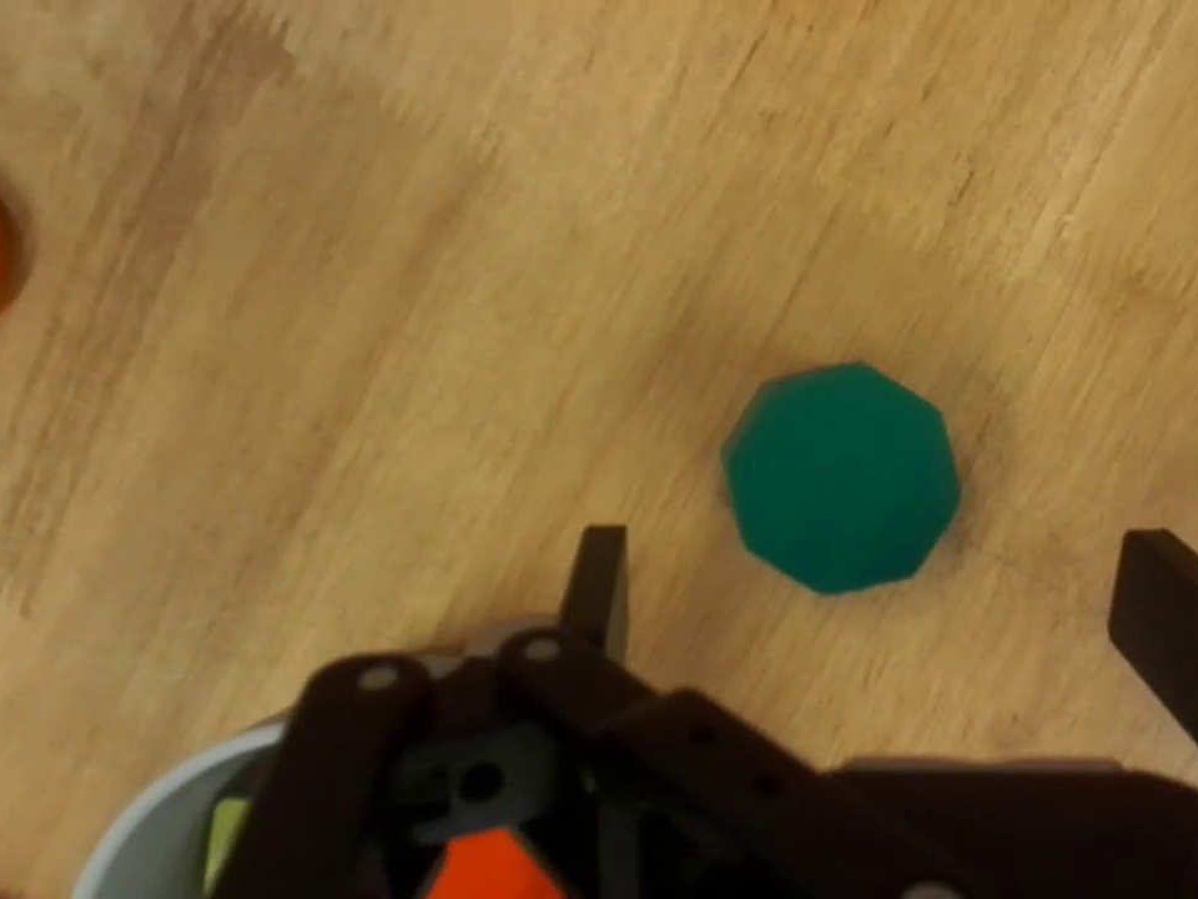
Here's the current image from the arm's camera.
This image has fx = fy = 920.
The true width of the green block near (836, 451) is 4 centimetres.
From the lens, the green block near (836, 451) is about 17 centimetres away.
